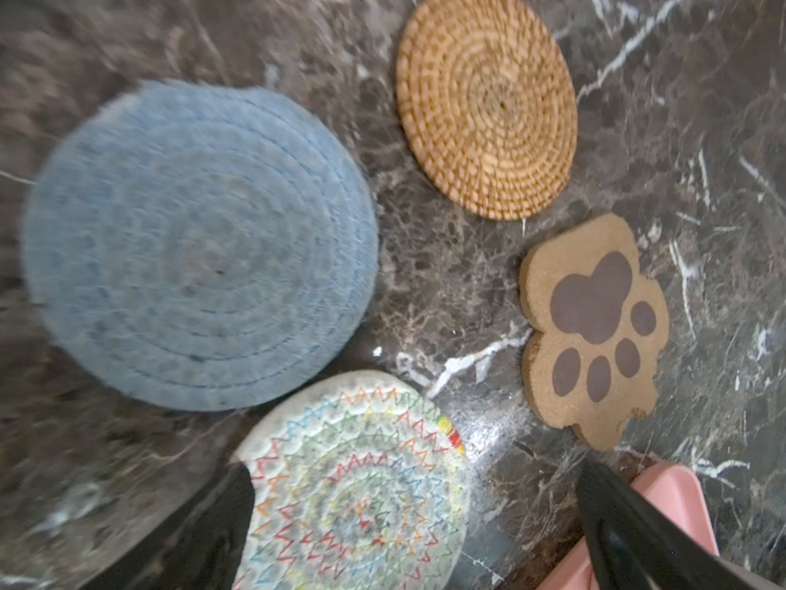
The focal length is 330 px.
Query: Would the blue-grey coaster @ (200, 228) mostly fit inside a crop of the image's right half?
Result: No.
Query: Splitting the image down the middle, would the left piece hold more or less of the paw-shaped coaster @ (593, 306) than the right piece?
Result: Less.
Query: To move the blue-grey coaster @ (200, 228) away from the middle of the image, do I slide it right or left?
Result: Left.
